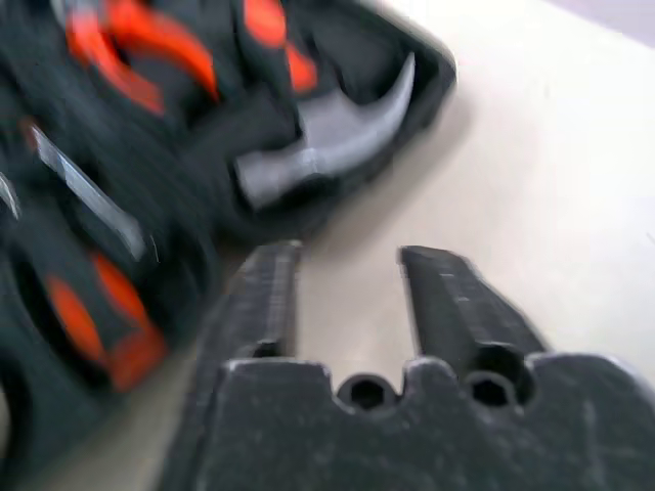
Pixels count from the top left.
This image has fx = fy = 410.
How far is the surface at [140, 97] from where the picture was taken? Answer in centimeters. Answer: It's 19.2 cm away.
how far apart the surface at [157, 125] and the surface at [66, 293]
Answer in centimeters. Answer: approx 8.4 cm
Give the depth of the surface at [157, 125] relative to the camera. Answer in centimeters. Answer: About 18.6 cm.
